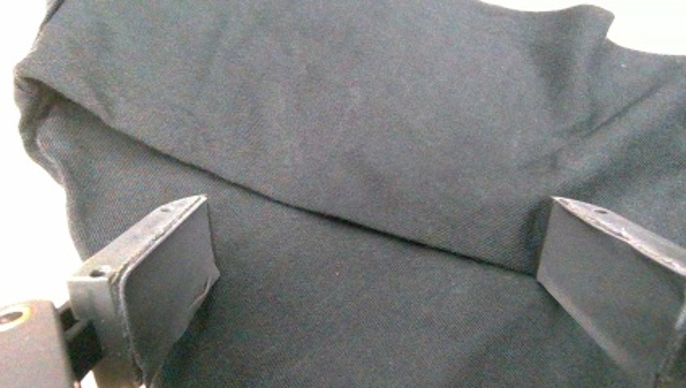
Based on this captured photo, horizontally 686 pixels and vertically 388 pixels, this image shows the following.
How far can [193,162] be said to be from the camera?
110mm

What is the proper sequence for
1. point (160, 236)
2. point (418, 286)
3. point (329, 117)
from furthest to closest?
point (329, 117) → point (418, 286) → point (160, 236)

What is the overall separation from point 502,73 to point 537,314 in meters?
0.087

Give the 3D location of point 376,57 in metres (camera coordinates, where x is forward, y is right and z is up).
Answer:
(0.136, 0.013, 0.053)

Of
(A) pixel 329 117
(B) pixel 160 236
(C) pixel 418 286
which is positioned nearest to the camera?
(B) pixel 160 236

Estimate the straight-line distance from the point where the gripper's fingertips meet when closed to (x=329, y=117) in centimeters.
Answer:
3.7

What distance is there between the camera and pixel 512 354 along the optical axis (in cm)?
9.0

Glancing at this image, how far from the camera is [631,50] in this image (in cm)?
12.9

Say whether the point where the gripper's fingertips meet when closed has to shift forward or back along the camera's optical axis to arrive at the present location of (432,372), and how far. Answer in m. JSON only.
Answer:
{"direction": "back", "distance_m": 0.026}

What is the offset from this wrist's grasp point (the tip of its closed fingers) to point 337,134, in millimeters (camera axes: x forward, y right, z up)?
(3, -12, 27)

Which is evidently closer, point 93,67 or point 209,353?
point 209,353

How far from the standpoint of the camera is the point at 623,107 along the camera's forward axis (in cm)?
11.7

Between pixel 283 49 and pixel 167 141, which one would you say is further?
pixel 283 49

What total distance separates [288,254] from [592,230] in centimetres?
7.5

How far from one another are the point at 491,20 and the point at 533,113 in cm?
5.3

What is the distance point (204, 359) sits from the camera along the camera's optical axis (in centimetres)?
8.8

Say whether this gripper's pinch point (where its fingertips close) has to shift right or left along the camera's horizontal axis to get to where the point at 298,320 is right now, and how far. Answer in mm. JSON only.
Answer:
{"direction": "left", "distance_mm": 21}

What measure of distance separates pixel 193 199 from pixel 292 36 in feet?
0.281

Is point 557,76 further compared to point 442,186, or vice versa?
point 557,76

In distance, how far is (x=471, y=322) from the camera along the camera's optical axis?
93mm

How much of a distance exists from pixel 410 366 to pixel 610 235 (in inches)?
2.16

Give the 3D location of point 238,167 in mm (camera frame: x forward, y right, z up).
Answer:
(111, -33, 9)

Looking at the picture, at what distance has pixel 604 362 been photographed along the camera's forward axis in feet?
0.287

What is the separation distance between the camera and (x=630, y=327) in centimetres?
6.8

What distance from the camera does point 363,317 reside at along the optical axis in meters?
0.094

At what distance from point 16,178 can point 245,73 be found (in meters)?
0.076

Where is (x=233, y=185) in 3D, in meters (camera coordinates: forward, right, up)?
(0.110, -0.034, 0.003)
